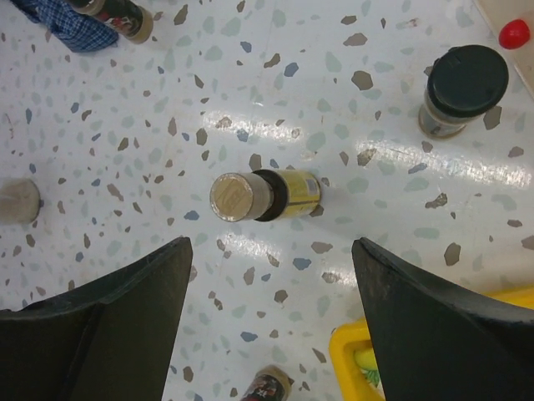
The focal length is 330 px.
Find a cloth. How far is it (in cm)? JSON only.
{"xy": [80, 32], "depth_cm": 37.0}
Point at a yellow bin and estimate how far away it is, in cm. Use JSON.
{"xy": [351, 337], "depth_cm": 25.5}
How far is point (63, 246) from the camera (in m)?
0.443
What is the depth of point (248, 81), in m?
0.341
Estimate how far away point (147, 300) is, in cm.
9.8
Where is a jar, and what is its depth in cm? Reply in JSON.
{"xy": [468, 79], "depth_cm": 18.3}
